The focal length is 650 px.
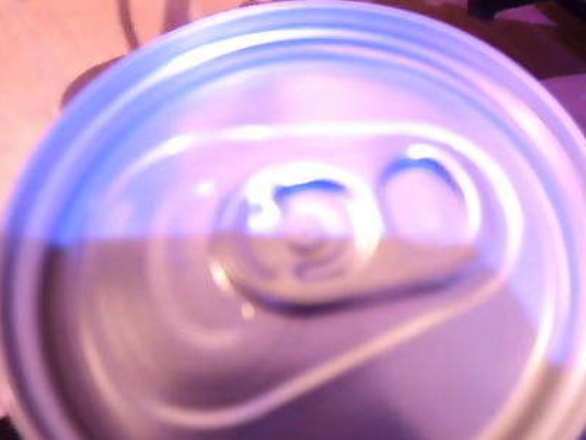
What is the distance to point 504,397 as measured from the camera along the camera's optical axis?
0.240 ft

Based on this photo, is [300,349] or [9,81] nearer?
[300,349]

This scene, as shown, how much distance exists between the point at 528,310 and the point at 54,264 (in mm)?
59

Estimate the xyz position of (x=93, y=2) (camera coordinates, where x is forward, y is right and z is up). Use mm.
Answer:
(237, -71, 78)

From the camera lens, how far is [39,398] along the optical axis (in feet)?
0.238

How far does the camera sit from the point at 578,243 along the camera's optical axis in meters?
0.081

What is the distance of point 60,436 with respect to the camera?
7.0cm

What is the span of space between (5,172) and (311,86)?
0.142 meters

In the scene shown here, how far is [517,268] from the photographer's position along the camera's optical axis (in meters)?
0.081

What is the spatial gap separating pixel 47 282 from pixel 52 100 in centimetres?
15.0

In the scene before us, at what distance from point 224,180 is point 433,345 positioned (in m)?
0.035

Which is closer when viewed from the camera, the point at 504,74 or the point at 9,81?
the point at 504,74

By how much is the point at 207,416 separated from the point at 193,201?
0.092 ft

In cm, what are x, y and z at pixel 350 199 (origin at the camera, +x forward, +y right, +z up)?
(8.6, 0.8, 0.3)

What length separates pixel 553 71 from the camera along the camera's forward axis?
0.669ft

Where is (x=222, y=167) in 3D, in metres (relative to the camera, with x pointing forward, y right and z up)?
(0.089, -0.010, 0.007)

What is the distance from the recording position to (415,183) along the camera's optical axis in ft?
0.286

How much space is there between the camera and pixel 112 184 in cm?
8.8

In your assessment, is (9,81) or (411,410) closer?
(411,410)

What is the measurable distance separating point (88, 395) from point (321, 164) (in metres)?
0.041

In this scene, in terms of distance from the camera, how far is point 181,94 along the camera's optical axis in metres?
0.094
